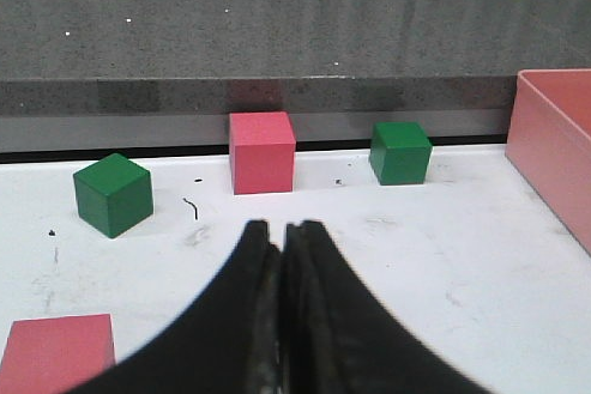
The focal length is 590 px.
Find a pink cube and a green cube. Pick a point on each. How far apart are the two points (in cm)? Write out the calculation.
Pink cube: at (261, 138), depth ≈ 57.6 cm
Green cube: at (113, 188), depth ≈ 51.3 cm
Gap across the image ≈ 13.3 cm
Depth gap = 57.6 - 51.3 = 6.3 cm
Distance = sqrt(gap across the image^2 + depth gap^2) = sqrt(13.3^2 + 6.3^2) = 14.7 cm
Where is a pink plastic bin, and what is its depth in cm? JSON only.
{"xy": [562, 131], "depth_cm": 57.8}
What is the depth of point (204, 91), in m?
0.609
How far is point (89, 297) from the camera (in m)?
0.472
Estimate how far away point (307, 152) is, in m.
0.668
